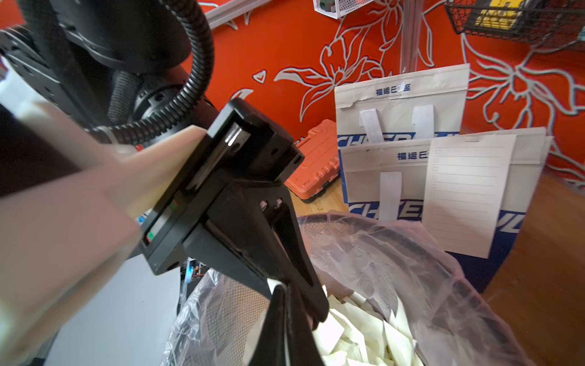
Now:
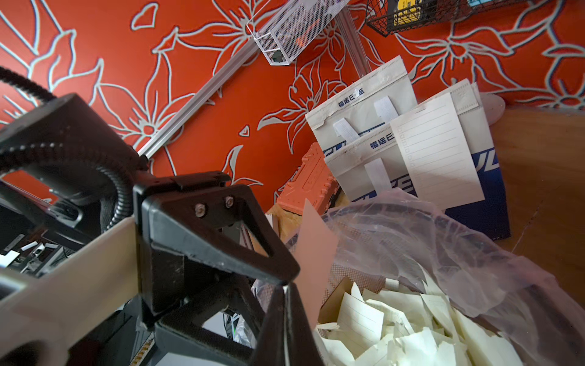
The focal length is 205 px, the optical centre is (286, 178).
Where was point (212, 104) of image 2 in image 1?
[234, 28]
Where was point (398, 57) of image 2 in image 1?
[467, 65]
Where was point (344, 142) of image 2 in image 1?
[363, 135]
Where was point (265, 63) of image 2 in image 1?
[309, 5]
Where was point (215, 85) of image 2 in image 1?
[245, 6]
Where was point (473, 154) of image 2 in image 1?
[502, 210]
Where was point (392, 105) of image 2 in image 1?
[433, 118]
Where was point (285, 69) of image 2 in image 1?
[328, 23]
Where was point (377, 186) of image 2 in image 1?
[384, 199]
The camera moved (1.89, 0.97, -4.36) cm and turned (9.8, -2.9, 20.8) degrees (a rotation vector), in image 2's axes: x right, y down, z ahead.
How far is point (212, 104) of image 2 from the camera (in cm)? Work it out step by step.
Same point in image 1: (234, 28)
Lens distortion: small, but non-square pixels can throw off triangulation
Estimated depth ≈ 63.8 cm
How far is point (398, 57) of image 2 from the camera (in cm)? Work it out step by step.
Same point in image 1: (467, 65)
Lens distortion: small, but non-square pixels can throw off triangulation
Estimated depth ≈ 35.2 cm
